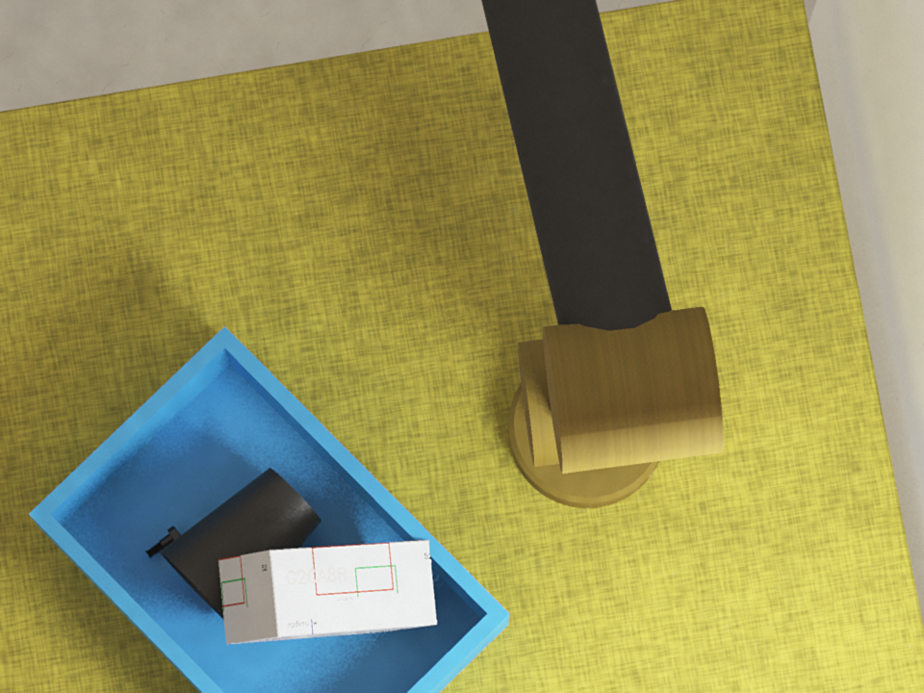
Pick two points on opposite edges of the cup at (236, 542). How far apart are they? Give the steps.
True size ~ 10.5 cm
Endpoints: (190, 586), (293, 489)
Size in pixels = sqrt((293 - 190)**2 + (586 - 489)**2) = 141 px
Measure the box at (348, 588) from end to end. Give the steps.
True size ~ 15.4 cm
Endpoints: (222, 599), (432, 582)
Size in pixels = sqrt((432 - 222)**2 + (599 - 582)**2) = 211 px
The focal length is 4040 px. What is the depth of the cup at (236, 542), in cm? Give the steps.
Distance = focal length * true size / size in pixels = 4040 * 10.5 / 141 = 300.9 cm
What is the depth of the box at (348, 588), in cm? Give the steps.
Distance = focal length * true size / size in pixels = 4040 * 15.4 / 211 = 294.9 cm
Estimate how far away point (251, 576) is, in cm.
291.5
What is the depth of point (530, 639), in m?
3.030
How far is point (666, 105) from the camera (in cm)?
310.3
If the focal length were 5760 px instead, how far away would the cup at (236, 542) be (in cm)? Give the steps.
Distance = focal length * true size / size in pixels = 5760 * 10.5 / 141 = 428.9 cm
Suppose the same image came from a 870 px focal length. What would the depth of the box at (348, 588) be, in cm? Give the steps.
Distance = focal length * true size / size in pixels = 870 * 15.4 / 211 = 63.5 cm
